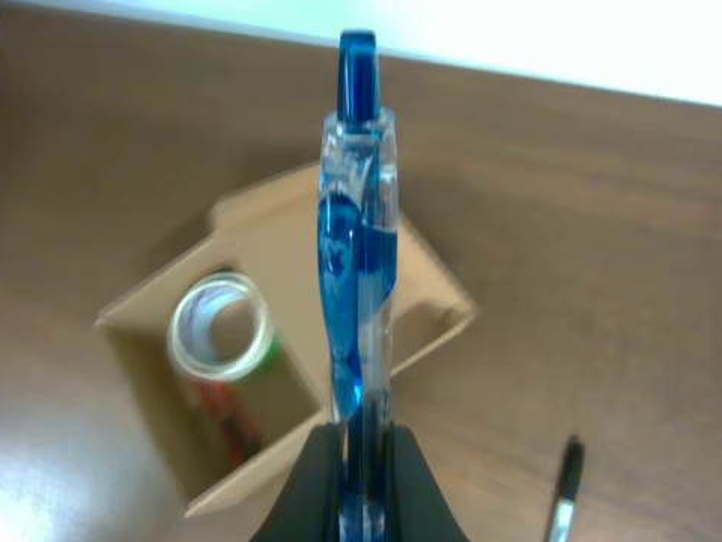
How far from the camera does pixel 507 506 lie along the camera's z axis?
0.419m

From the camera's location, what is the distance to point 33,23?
0.741 meters

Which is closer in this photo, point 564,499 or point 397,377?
point 564,499

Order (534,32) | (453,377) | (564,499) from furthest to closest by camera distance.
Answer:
(534,32) → (453,377) → (564,499)

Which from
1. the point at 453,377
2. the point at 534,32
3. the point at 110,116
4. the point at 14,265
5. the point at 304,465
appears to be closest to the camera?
the point at 304,465

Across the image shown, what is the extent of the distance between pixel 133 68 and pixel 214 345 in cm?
42.1

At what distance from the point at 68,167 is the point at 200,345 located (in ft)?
1.080

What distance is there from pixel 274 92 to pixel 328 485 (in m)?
0.605

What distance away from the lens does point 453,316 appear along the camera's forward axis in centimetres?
47.7

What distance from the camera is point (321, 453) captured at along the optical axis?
3.09 inches

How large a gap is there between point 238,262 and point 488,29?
35.7 cm

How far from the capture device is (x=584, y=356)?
1.462 ft

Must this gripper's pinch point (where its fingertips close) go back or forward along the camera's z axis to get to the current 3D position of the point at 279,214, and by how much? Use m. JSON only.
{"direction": "forward", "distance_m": 0.366}

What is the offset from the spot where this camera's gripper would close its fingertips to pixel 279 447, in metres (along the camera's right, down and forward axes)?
(-0.065, 0.104, 0.289)

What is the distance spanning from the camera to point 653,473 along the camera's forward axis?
0.406 metres

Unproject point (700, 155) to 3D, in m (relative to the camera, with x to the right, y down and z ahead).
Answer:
(0.342, -0.116, 0.485)

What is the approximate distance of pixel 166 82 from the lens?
64.9 centimetres

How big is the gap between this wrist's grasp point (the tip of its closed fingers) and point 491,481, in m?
0.382

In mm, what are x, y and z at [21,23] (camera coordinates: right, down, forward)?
(-522, -381, 746)

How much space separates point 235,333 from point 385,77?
34.7 cm

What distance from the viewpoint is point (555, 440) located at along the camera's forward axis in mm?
428

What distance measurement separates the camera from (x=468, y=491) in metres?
0.428

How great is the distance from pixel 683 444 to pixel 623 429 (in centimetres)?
4.8

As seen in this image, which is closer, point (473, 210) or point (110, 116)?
point (473, 210)

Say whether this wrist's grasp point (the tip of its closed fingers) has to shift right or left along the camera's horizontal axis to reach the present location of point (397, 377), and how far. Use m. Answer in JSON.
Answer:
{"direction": "right", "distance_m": 0.035}

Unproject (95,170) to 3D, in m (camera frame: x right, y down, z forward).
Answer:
(-0.339, -0.128, 0.622)
